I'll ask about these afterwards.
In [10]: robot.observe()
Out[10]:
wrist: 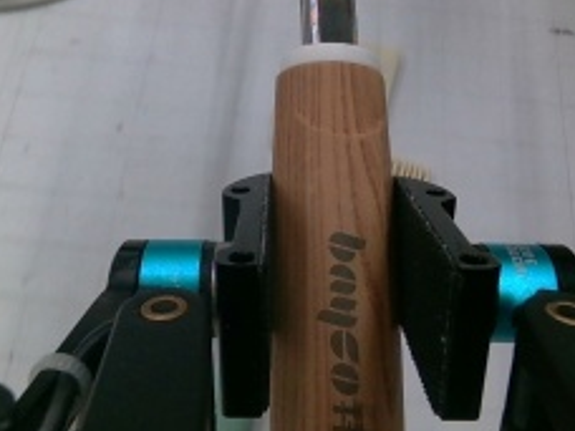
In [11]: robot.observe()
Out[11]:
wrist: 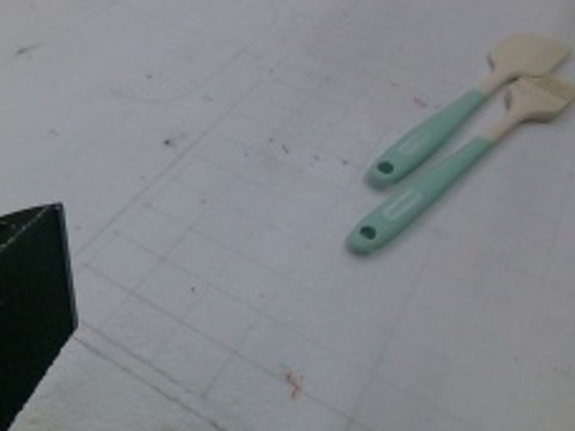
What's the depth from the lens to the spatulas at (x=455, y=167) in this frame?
Around 0.27 m
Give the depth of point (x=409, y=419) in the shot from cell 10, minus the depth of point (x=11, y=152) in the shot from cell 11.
-0.08 m
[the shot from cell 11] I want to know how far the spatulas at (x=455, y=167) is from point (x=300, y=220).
Around 0.09 m
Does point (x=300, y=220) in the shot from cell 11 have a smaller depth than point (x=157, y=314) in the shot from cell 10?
No
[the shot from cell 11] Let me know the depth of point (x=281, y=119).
Around 0.29 m
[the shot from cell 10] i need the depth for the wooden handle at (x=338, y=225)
Around 0.08 m
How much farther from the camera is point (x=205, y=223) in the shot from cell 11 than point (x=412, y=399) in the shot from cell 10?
0.06 m
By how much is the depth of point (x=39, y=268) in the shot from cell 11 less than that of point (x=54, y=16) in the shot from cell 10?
0.14 m
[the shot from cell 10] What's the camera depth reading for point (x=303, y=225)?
Around 0.08 m
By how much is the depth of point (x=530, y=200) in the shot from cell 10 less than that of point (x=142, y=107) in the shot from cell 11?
0.09 m
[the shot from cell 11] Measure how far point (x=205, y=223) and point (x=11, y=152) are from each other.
Around 0.10 m
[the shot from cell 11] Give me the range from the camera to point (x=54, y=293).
Around 0.09 m
